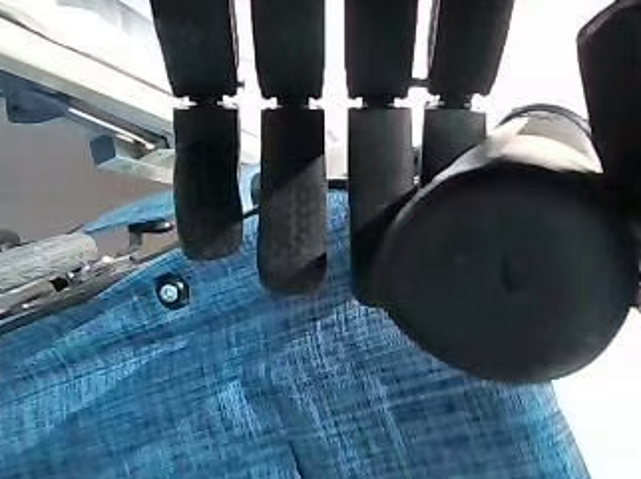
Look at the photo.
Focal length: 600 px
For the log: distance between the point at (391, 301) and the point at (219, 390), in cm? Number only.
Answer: 22.9
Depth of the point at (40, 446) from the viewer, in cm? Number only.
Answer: 31.9
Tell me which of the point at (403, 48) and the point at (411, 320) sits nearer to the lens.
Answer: point at (411, 320)
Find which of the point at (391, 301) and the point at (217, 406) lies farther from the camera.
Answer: point at (217, 406)
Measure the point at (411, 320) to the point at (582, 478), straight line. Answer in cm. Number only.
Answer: 19.9
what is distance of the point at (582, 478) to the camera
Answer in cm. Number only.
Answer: 23.8
